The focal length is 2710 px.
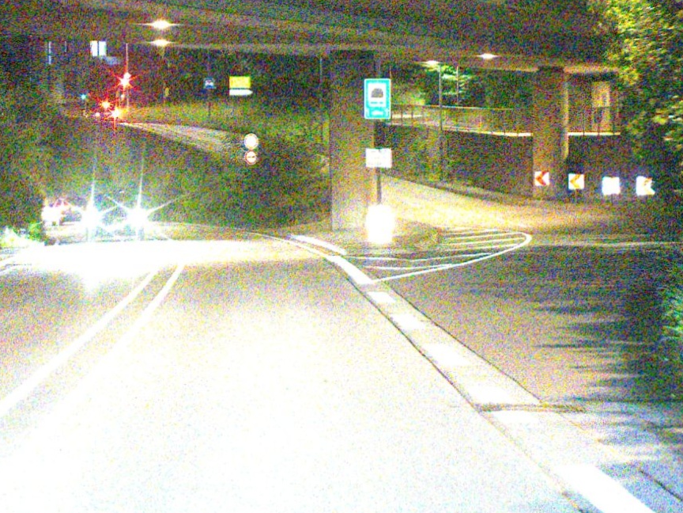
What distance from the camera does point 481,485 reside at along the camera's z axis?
48.7ft

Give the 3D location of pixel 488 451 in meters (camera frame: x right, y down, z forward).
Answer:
(0.91, 1.20, 16.79)

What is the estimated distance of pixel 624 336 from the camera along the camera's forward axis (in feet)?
96.3

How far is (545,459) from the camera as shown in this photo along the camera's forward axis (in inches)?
644

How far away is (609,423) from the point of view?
1886 centimetres

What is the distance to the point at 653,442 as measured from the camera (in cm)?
1728

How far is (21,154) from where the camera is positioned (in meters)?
72.1

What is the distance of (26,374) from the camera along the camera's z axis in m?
23.6

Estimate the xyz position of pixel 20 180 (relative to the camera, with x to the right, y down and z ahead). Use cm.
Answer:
(-855, -202, 7220)

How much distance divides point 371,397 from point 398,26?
50.6 m

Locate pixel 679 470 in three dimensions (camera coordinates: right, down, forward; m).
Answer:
(1.95, 1.22, 15.62)

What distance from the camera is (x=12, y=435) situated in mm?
17731

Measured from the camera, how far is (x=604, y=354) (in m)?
26.6
